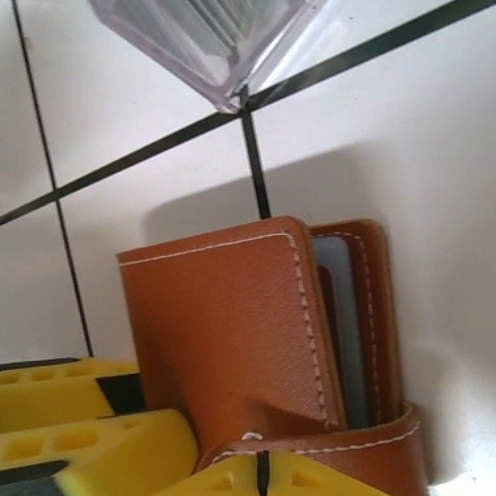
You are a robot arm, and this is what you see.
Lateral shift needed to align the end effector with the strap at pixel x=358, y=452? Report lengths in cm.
Right by 1.9 cm.

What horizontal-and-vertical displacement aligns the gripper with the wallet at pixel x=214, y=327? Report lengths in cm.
Left by 1.1 cm, then up by 0.9 cm.

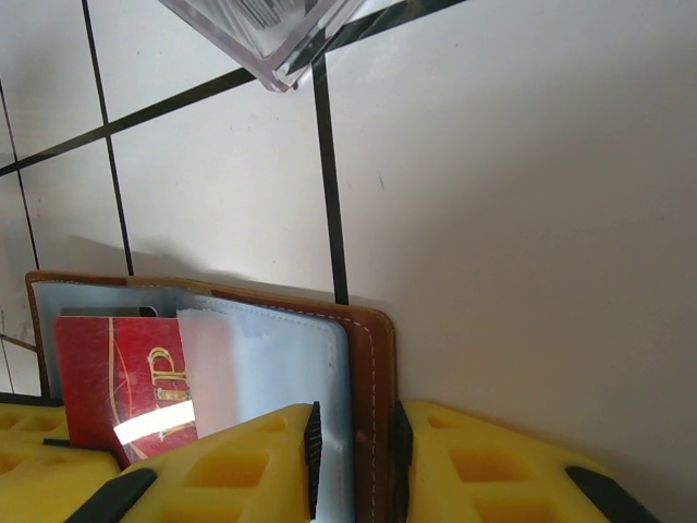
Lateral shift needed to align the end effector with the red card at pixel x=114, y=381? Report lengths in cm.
Left by 7.1 cm.

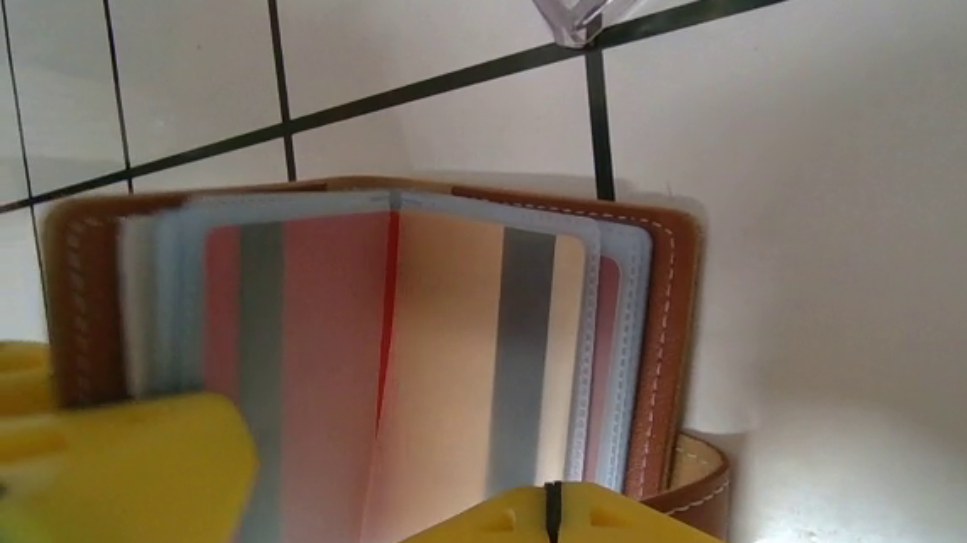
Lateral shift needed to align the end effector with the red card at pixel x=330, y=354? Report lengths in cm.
Left by 4.7 cm.

